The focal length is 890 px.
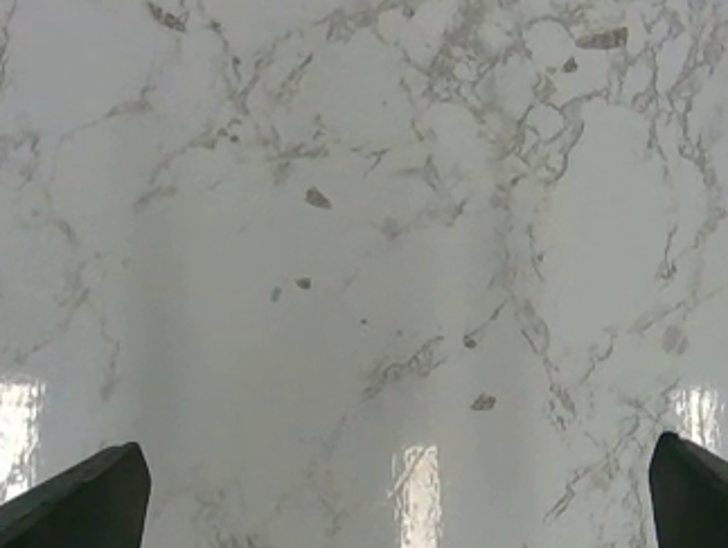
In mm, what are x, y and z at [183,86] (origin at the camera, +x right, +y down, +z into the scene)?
(-68, -70, 344)

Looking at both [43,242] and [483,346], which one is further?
[483,346]

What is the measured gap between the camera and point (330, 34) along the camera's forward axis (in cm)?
36.0

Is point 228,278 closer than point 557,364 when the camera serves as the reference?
Yes

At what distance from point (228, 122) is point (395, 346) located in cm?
10.7

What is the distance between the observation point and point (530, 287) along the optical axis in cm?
36.5

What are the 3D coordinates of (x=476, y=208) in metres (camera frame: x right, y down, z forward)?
(0.046, -0.026, 0.365)

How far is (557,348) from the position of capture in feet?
1.194

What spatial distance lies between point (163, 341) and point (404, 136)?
4.93 inches

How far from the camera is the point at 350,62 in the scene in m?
0.361

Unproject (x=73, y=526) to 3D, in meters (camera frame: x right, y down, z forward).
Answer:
(-0.038, 0.033, 0.116)

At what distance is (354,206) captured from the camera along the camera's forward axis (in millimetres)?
353

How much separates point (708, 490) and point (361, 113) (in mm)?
263

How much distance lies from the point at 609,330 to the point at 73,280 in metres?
0.215

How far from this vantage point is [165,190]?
336 millimetres

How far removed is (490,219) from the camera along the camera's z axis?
365 millimetres

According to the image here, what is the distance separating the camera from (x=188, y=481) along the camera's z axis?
322mm

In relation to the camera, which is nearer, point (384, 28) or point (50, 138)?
point (50, 138)

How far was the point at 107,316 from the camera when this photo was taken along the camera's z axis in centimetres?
32.5

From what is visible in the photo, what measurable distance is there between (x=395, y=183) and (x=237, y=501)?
138 millimetres

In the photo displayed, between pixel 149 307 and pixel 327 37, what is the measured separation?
0.128m
